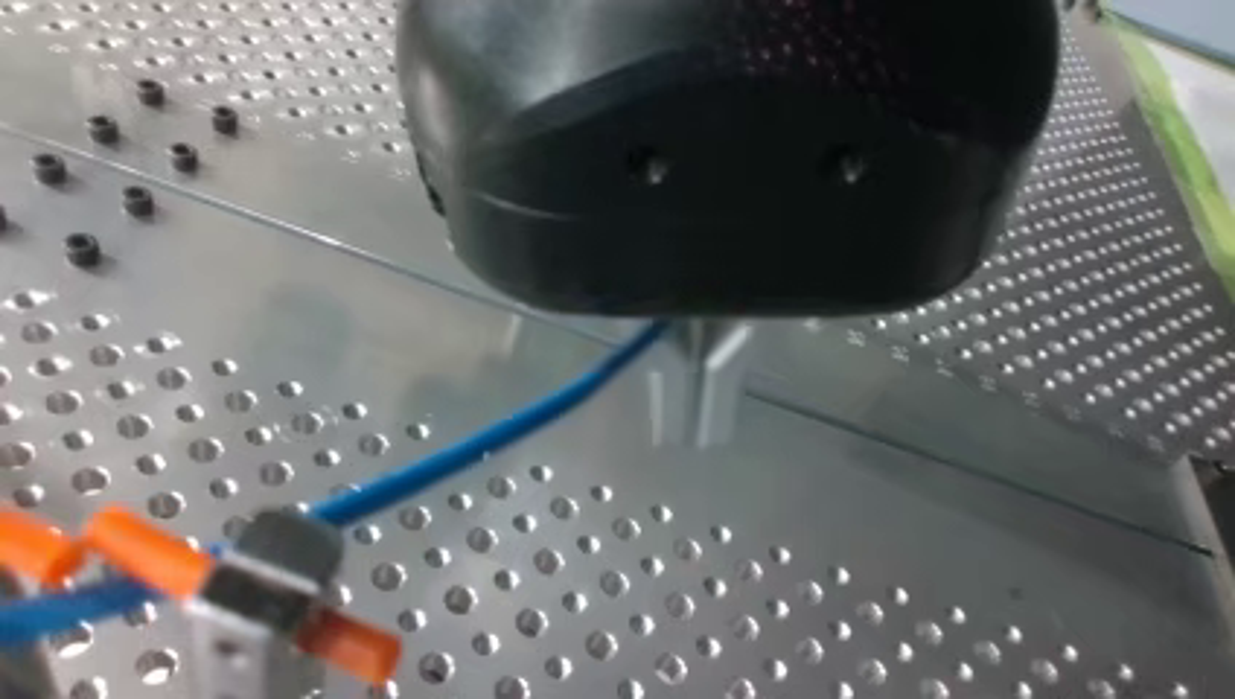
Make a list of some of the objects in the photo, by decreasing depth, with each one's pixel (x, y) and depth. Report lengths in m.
black screw: [225, 120], 0.342 m
black screw: [150, 91], 0.341 m
black screw: [182, 155], 0.322 m
black screw: [103, 129], 0.319 m
black screw: [135, 199], 0.300 m
black screw: [50, 170], 0.298 m
black screw: [80, 249], 0.278 m

